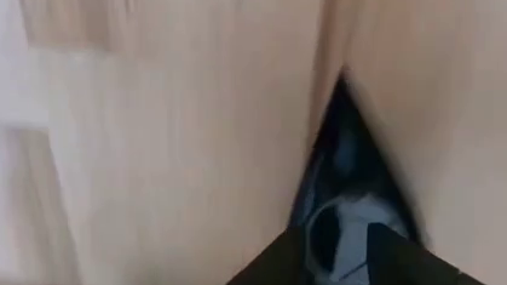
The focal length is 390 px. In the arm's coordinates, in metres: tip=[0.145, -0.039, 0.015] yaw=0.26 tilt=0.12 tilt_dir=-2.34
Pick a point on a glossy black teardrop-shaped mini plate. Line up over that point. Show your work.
Glossy black teardrop-shaped mini plate: at (350, 197)
Going straight down, the gripper lands at: (340, 205)
Gap right in the picture ≈ 0.003 m
Gap up in the picture ≈ 0.002 m
Picture right, in the arm's axes = (cos(yaw), sin(yaw)) = (cos(0.26), sin(0.26)) = (0.966, 0.257)
Picture up, in the arm's axes = (-sin(yaw), cos(yaw)) = (-0.257, 0.966)
Move = gap right × picture right + gap up × picture up = 0.003 × (0.966, 0.257) + 0.002 × (-0.257, 0.966) = (0.002, 0.003) m
Target = tip + move = (0.145, -0.039) + (0.002, 0.003) = (0.147, -0.036) m
Distance to move = √(0.002² + 0.003²) = 0.004 m
Lined up already (within 0.02 m)? 0.004 < 0.02, so yes
